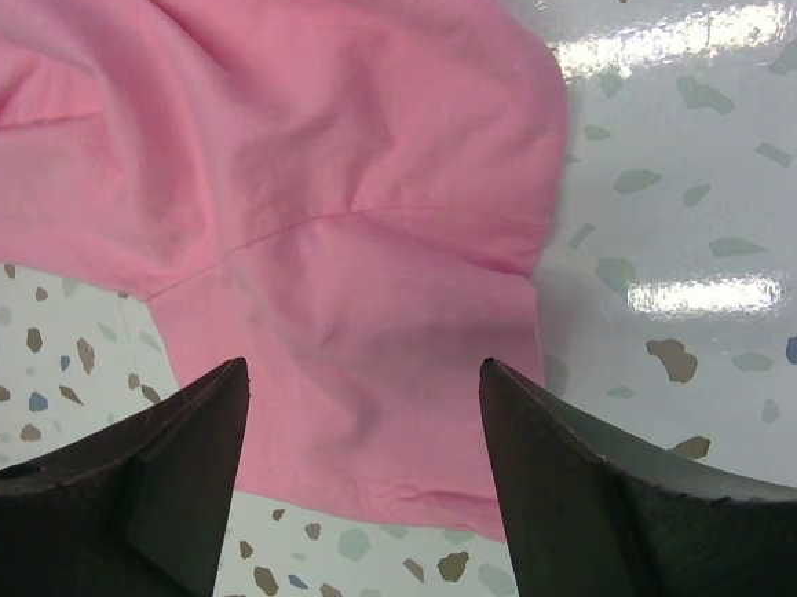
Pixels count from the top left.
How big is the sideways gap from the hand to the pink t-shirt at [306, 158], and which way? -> Left by 0.9 inches.
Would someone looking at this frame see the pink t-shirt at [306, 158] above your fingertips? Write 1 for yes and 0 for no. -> 1.
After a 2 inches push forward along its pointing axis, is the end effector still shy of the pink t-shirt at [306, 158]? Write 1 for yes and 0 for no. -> 1
